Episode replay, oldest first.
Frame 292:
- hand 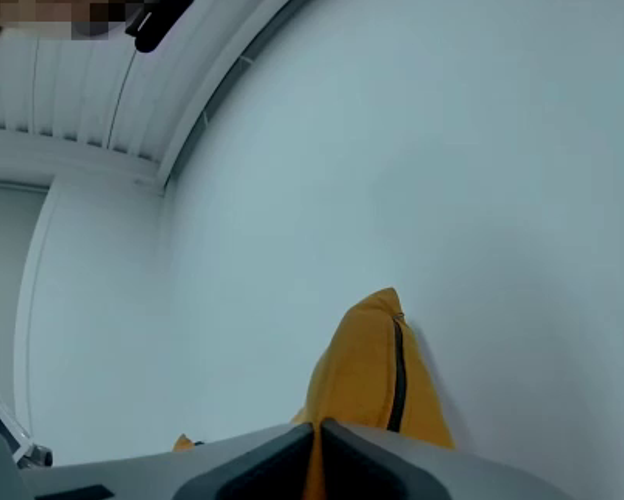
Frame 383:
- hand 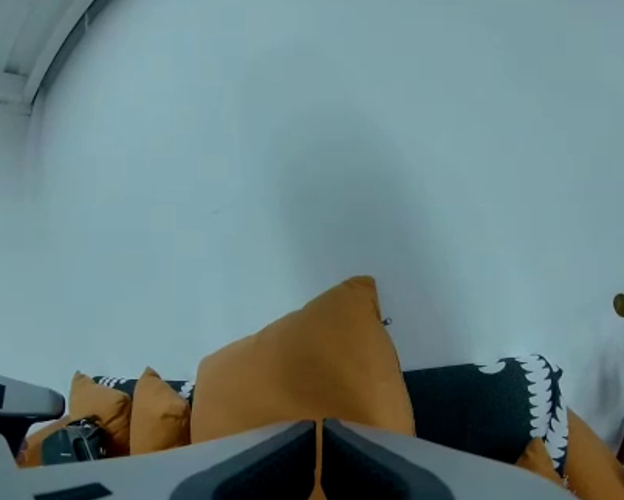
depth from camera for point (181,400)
It's 35.6 cm away.
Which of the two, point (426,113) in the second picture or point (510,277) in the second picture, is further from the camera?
Point (426,113) in the second picture, it's more distant.
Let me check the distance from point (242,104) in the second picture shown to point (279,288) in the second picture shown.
I get 37.9 cm.
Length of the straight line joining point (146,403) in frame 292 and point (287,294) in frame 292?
It's about 122.5 cm.
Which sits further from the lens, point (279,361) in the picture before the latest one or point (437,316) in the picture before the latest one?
Point (279,361) in the picture before the latest one is the farther one.
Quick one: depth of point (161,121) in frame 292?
163.3 cm, roughly.
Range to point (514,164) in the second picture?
It's 29.8 cm away.
